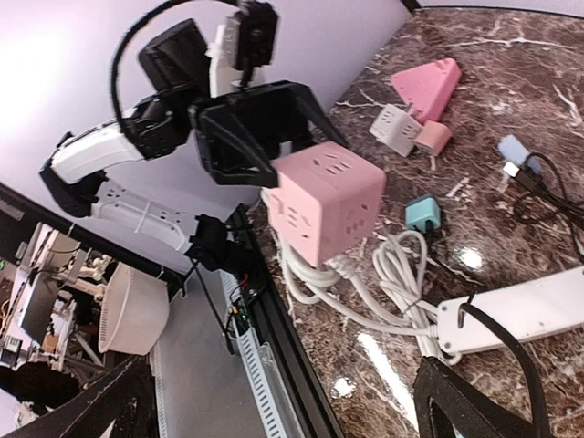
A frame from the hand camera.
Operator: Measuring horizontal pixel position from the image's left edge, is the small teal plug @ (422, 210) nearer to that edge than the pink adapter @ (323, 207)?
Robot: no
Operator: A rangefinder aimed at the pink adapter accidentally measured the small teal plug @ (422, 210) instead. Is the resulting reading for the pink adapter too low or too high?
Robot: too high
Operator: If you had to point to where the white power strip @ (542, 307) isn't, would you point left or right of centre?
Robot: left
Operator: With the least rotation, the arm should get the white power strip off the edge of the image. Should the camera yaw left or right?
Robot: left
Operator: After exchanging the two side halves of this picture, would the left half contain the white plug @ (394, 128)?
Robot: yes
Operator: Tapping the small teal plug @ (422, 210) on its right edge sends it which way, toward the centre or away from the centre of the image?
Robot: toward the centre
